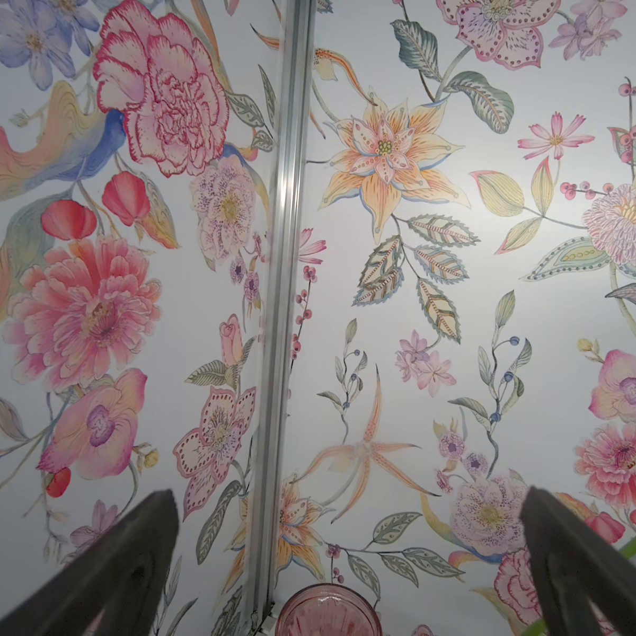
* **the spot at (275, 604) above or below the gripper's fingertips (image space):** below
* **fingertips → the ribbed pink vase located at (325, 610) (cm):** 35.6
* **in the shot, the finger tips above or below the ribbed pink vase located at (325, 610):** above
